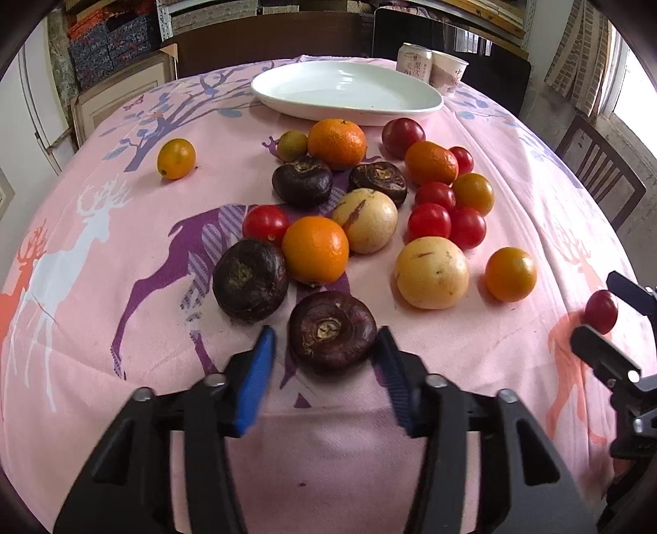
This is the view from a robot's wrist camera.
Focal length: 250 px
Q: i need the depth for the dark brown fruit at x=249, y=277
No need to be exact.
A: ~117 mm
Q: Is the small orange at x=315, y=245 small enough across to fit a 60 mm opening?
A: Yes
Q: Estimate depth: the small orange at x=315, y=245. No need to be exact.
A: ~122 mm
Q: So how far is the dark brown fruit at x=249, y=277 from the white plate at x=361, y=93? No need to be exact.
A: ~327 mm
